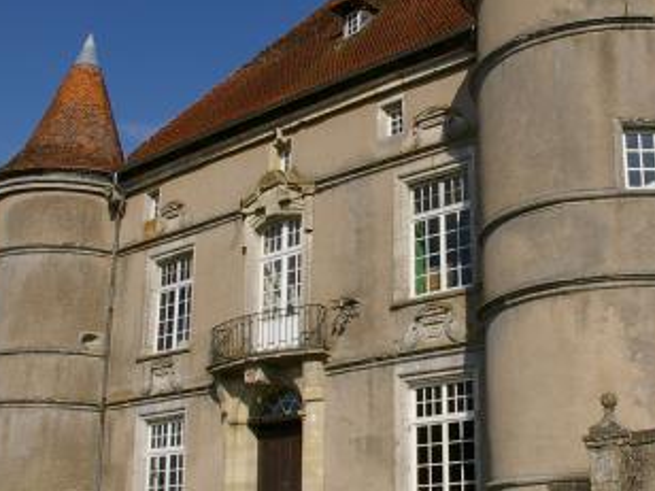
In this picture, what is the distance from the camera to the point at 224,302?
20608mm

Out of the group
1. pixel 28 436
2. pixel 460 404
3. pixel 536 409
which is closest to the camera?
pixel 536 409

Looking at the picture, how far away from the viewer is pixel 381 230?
18.0m

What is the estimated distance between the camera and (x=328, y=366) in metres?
18.2

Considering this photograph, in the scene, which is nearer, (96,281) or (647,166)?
(647,166)

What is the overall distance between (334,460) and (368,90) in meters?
5.94

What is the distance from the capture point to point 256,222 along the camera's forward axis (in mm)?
20370

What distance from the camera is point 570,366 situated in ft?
43.2

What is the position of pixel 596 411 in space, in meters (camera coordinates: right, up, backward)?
(3.05, -1.89, -12.87)

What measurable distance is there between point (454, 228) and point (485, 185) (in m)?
1.97

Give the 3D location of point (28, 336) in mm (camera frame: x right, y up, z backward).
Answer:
(-5715, -1756, -22926)

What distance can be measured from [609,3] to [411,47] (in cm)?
409

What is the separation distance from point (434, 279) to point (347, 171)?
279cm

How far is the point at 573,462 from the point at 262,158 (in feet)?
31.9

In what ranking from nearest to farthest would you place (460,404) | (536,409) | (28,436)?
(536,409) → (460,404) → (28,436)

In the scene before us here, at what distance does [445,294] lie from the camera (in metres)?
16.6

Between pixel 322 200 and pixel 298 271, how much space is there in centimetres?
125

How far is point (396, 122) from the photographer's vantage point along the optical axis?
1862 centimetres

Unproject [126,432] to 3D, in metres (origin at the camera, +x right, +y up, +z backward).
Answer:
(-3.74, -3.51, -22.17)

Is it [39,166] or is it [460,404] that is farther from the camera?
[39,166]

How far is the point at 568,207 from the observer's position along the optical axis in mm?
13861

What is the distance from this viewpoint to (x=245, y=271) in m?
20.3

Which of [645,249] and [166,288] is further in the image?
[166,288]
